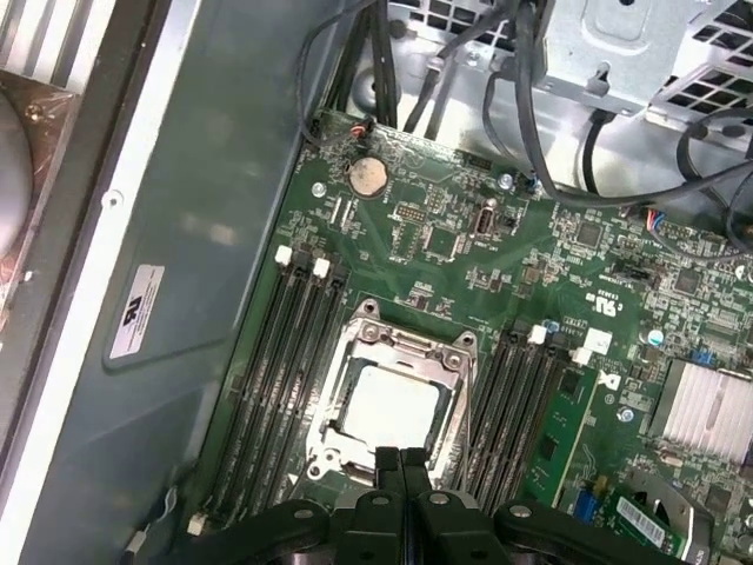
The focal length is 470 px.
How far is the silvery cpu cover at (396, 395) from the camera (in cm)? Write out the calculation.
Real span ~ 7.9 cm
Edges: (322, 389), (469, 402)
Span in the image = sqrt((469 - 322)**2 + (402 - 389)**2) = 148 px
Depth = focal length * real span / span in the image = 470 * 7.9 / 148 = 25.1 cm
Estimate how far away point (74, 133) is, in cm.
10.5
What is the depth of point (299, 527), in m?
0.100
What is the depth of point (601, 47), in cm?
16.9
